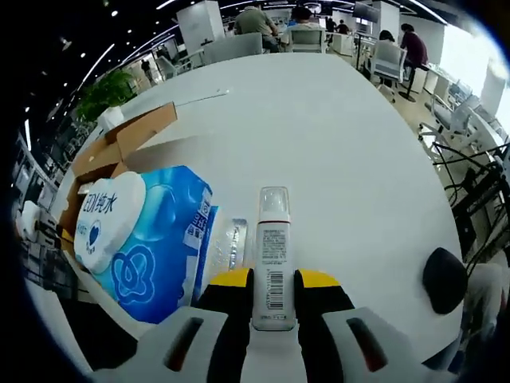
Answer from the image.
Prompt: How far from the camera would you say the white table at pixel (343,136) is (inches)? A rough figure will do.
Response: Roughly 10 in.

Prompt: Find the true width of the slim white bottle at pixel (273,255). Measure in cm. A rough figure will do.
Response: Roughly 2 cm.

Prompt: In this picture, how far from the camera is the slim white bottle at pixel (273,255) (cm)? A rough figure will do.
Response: Roughly 10 cm.

